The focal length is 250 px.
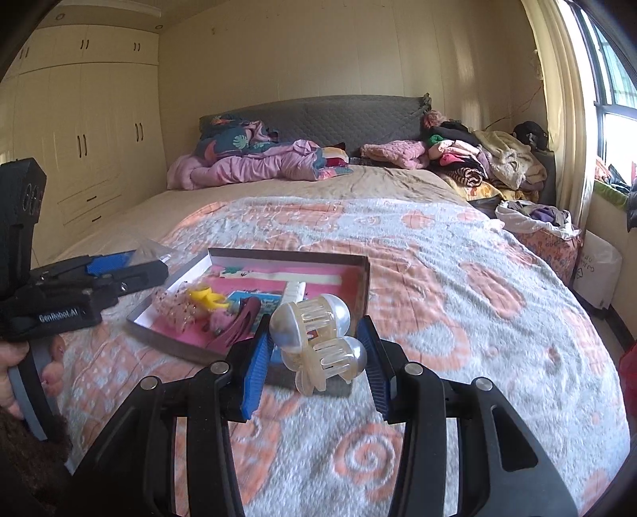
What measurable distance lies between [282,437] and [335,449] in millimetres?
47

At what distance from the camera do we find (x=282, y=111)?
1.862 meters

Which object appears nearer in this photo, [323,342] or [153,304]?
[323,342]

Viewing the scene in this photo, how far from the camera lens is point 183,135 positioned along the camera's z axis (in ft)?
7.344

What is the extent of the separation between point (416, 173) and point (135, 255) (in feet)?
4.615

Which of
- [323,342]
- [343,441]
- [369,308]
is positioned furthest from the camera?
[369,308]

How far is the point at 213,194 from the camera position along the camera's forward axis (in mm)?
1187

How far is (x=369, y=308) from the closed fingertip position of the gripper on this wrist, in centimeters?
20.3

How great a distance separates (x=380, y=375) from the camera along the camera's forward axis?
7.6 cm

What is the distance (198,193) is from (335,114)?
1296mm

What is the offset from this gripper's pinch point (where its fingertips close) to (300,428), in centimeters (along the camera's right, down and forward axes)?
(-1.5, 11.3, 5.2)

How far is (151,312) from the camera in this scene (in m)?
0.301

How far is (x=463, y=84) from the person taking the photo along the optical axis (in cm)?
151.3

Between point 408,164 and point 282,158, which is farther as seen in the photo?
point 408,164

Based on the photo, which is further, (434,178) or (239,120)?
(239,120)

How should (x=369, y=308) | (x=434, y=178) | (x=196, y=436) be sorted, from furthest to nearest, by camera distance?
(x=434, y=178), (x=369, y=308), (x=196, y=436)

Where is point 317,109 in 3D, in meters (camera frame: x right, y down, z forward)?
(0.005, -1.299, 1.801)

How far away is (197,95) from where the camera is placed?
1.989 m

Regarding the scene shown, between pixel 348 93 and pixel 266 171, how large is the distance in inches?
49.23

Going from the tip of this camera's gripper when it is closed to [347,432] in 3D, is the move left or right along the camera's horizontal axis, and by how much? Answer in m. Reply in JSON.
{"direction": "right", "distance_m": 0.026}

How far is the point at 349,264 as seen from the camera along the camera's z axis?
0.389 metres

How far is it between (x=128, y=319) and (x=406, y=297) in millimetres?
389

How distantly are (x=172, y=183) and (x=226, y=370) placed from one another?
184.8 cm

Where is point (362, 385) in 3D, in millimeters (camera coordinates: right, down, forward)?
(45, 122, 215)

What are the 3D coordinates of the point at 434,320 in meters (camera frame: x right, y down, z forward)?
(0.151, 0.076, 0.280)

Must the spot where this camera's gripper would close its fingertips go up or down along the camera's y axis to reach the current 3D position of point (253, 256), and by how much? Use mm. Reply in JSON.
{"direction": "up", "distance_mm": 44}

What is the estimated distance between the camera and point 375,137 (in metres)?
1.771
